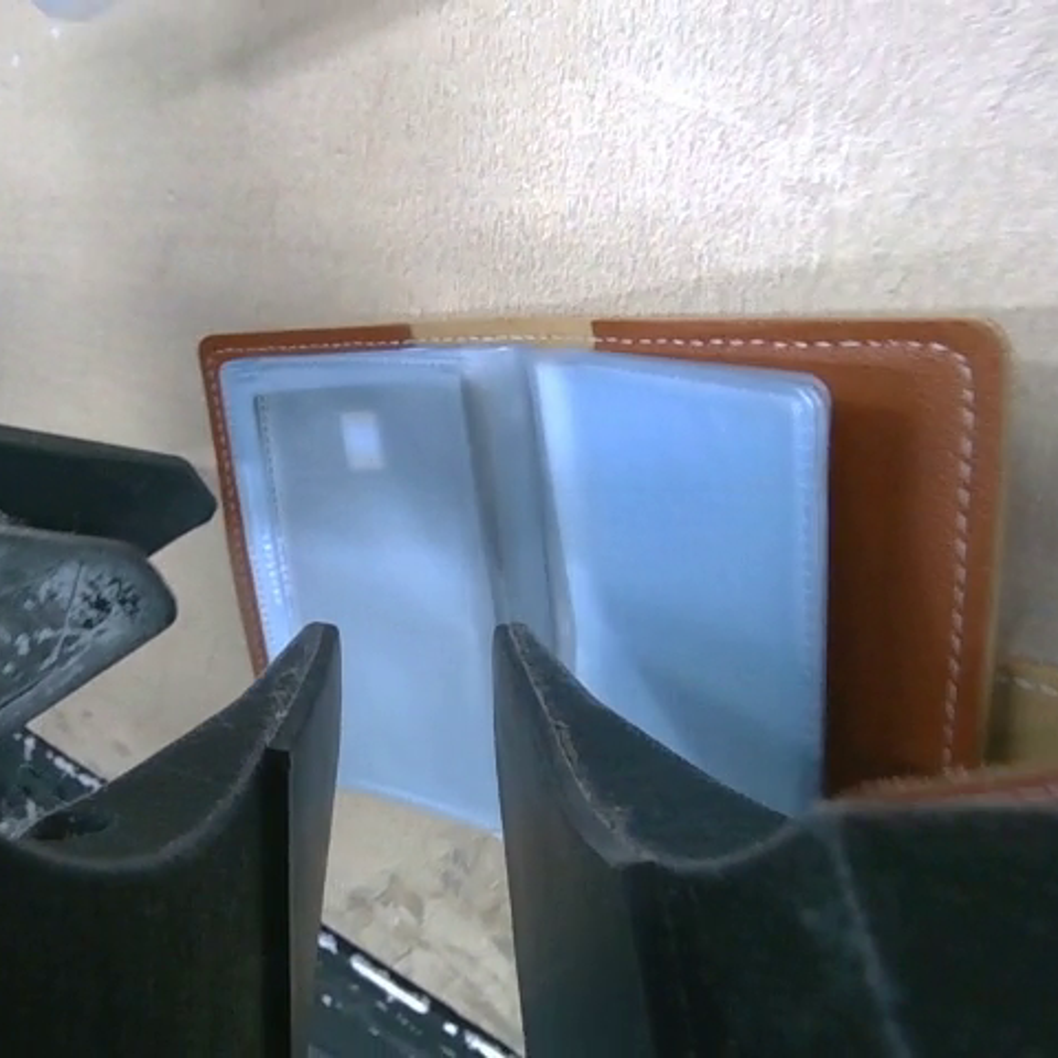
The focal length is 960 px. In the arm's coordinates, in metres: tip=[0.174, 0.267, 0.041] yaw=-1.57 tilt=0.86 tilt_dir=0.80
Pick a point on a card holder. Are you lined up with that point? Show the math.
Card holder: at (560, 490)
Where the gripper would land, going straight down: (507, 596)
Gap right in the picture: about 0.012 m
Gap up in the picture: about 0.023 m
Picture right, in the arm's axes = (cos(yaw), sin(yaw)) = (cos(-1.57), sin(-1.57)) = (0.001, -1.000)
Picture up, in the arm's axes = (-sin(yaw), cos(yaw)) = (1.000, 0.001)
Move = gap right * picture right + gap up * picture up = 0.012 * (0.001, -1.000) + 0.023 * (1.000, 0.001) = (0.023, -0.012) m
New position = tip + move = (0.174, 0.267) + (0.023, -0.012) = (0.197, 0.255) m
Length of the move = sqrt(0.023^2 + (-0.012)^2) = 0.026 m
Lined up (within 0.02 m)? 0.026 >= 0.02, so no
